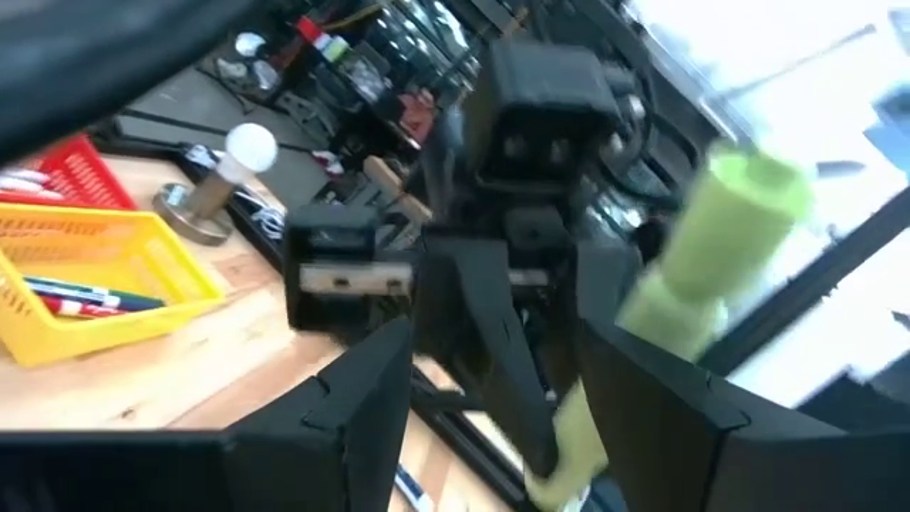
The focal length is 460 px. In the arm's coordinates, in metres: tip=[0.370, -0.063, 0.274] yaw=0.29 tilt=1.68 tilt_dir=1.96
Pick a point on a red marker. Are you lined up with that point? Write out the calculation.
Red marker: pixel (64, 307)
Spot straight below the gripper: below the picture
Offset right in the picture ≈ -0.182 m
Offset up in the picture ≈ 0.229 m
Picture right, in the arm's axes = (cos(yaw), sin(yaw)) = (cos(0.29), sin(0.29)) = (0.958, 0.286)
Picture up, in the arm's axes = (-sin(yaw), cos(yaw)) = (-0.286, 0.958)
Move = offset right · picture right + offset up · picture up = -0.182 · (0.958, 0.286) + 0.229 · (-0.286, 0.958) = (-0.240, 0.167) m
Goal = tip + move = (0.370, -0.063) + (-0.240, 0.167) = (0.130, 0.104) m
Length of the move = √((-0.240)² + 0.167²) = 0.292 m
Lined up (within 0.02 m)? 0.292 ≥ 0.02, so no
